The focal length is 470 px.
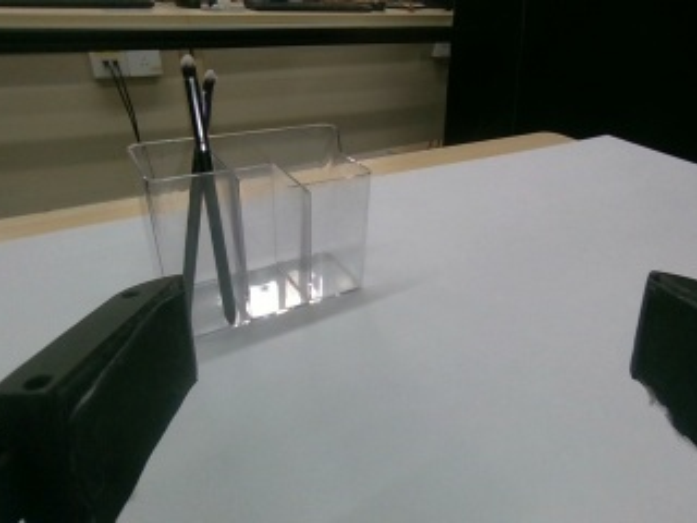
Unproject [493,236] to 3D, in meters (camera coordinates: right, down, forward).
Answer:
(0.127, -0.022, 0.408)

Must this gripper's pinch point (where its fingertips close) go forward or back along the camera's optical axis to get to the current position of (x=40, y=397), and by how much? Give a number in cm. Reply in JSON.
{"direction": "back", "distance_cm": 5.7}

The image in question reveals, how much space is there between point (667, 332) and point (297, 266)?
0.751ft

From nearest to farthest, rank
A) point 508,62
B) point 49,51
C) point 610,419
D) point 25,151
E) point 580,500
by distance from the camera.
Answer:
1. point 580,500
2. point 610,419
3. point 49,51
4. point 25,151
5. point 508,62

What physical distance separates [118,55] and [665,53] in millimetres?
1348

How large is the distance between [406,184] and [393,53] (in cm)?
144.9

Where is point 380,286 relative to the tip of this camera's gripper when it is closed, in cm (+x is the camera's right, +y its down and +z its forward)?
(0.9, 1.0, 22.3)

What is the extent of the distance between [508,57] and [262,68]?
0.780m

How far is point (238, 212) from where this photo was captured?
25.5cm

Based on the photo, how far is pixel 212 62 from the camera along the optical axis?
144.3 cm

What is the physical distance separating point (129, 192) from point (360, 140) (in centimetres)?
86.4

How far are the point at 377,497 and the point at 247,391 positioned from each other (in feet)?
0.291

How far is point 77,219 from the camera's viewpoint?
1.508ft

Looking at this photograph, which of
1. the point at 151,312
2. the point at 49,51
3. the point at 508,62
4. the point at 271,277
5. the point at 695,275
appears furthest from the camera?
the point at 508,62

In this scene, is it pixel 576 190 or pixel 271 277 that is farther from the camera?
pixel 576 190

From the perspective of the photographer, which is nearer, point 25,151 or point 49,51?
point 49,51

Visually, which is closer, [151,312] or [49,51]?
[151,312]

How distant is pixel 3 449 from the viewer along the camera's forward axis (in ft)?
0.190

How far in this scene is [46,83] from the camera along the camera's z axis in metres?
1.234

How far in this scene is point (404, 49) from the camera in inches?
70.14

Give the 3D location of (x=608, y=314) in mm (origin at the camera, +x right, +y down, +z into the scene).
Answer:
(178, 37, 316)

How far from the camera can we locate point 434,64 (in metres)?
1.885

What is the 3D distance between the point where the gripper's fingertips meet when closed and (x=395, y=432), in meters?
0.140

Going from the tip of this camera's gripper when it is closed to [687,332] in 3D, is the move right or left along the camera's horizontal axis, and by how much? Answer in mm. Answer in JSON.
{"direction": "right", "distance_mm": 43}

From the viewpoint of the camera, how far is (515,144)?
0.703m

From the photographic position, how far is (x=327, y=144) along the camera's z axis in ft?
1.056

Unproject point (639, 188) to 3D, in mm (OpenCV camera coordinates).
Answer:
(326, -82, 514)
